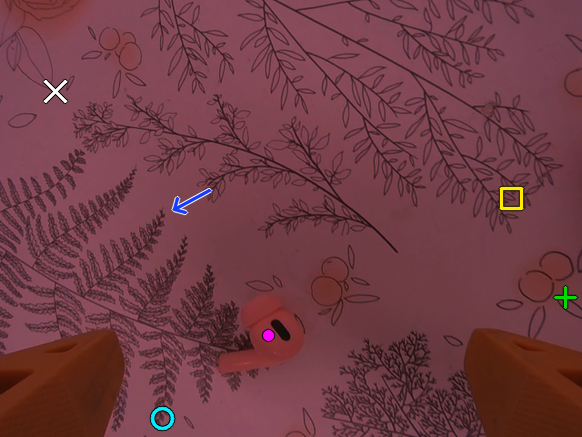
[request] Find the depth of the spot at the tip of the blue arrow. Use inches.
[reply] 4.9 inches
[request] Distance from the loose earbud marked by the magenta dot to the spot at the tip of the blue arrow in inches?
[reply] 2.1 inches
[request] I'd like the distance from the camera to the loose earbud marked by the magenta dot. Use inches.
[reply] 4.2 inches
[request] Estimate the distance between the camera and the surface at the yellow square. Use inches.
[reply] 4.1 inches
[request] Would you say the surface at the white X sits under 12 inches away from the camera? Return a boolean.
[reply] True
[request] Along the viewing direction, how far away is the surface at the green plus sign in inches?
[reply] 4.0 inches
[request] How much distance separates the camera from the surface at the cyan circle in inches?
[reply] 5.0 inches
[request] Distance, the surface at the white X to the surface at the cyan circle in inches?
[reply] 5.0 inches
